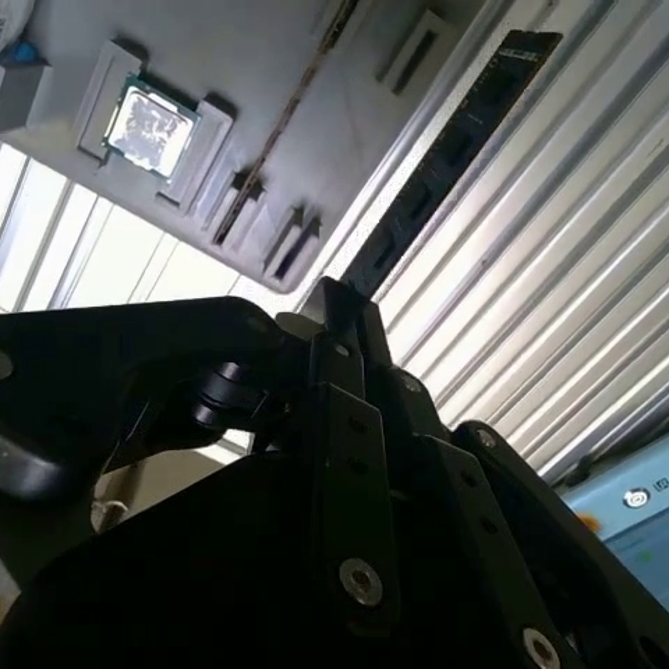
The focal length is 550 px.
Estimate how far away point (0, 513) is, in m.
0.064
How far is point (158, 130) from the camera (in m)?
0.259
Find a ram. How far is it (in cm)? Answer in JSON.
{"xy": [455, 147], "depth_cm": 13.7}
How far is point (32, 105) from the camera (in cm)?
26.3
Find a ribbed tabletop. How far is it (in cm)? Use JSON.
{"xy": [601, 251], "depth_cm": 30.8}
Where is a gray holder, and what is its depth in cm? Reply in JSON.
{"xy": [252, 70], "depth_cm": 25.7}
